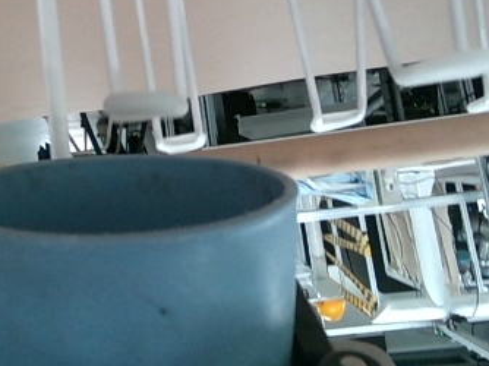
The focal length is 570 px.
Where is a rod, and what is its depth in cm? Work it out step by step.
Location: (456, 139)
Endpoints: (410, 122), (416, 164)
Span in the image = sqrt((416 - 410)^2 + (164 - 122)^2) = 42 px
Actual span: about 1.3 cm
Depth = focal length * actual span / span in the image = 570 * 1.3 / 42 = 17.6 cm
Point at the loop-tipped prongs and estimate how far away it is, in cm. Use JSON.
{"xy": [150, 104], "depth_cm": 30.4}
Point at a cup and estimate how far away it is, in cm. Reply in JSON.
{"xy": [119, 302], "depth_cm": 8.7}
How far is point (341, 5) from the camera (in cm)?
55.6
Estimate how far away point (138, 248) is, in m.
0.087
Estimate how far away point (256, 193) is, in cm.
13.4
